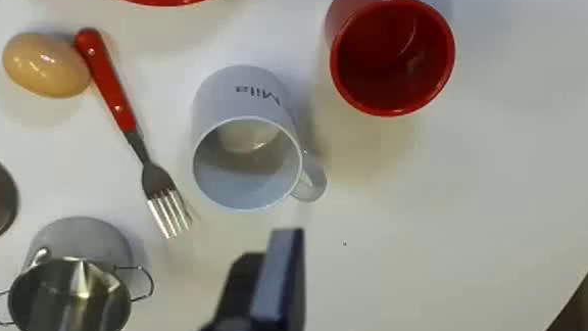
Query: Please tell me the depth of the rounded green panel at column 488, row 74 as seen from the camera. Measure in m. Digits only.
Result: No rounded green panel visible
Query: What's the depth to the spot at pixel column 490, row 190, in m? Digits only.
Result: 0.685
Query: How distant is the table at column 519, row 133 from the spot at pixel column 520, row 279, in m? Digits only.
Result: 0.168
